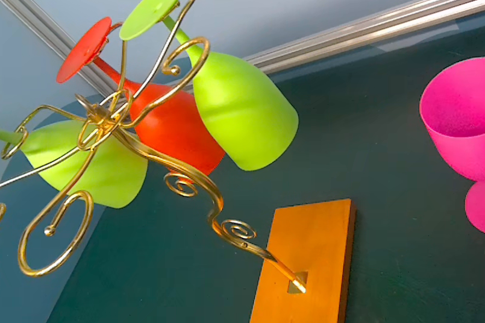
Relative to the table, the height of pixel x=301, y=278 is 2 cm.
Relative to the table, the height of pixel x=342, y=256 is 2 cm.
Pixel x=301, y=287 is 2 cm above the table.
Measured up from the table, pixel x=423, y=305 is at 0 cm.
